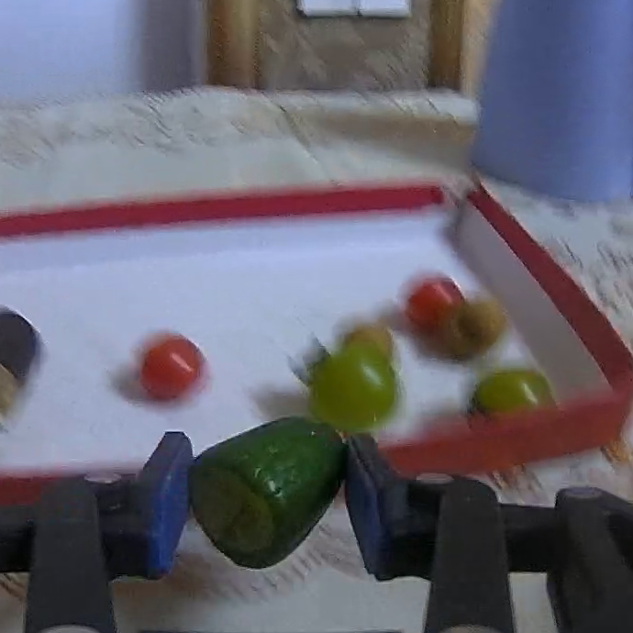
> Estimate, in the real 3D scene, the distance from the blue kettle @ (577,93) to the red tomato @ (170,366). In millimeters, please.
That's roughly 342 millimeters.
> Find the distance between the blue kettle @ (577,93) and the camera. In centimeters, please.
42.6 centimeters or so.
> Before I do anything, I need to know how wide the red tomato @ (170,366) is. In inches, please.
About 1.0 inches, judging by the image.
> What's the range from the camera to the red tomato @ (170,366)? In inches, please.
Close to 10.1 inches.
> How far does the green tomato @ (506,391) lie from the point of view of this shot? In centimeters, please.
Around 23.1 centimeters.
